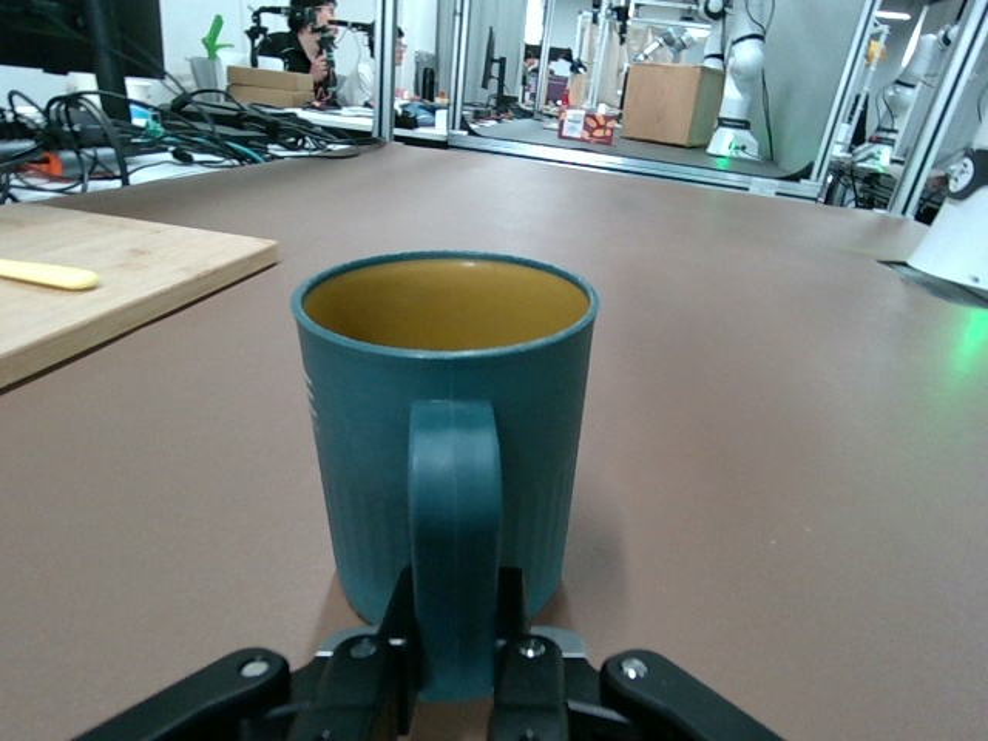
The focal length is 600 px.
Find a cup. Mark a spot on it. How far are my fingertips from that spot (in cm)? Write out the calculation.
Where the fingertips would meet: pixel (461, 603), depth ≈ 16.4 cm
Cup: pixel (448, 358), depth ≈ 12.2 cm
Forward = object depth − fingertip depth = 12.2 − 16.4 = -4.2 cm
Right of the fingertips ≈ 0.0 cm
Down from the fingertips ≈ -6.6 cm
Distance = √(forward² + right² + down²) = √((-4.2)² + 0.0² + (-6.6)²) = 7.8 cm
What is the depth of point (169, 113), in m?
1.040
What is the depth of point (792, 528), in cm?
24.0
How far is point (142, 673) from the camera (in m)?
0.154
